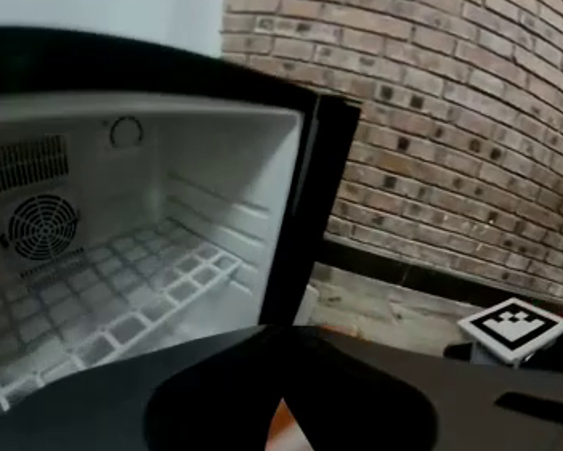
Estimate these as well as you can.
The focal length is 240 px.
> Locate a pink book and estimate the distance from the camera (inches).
not found
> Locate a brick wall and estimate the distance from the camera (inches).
(469, 90), 19.1 in
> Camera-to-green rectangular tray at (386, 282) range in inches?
not found
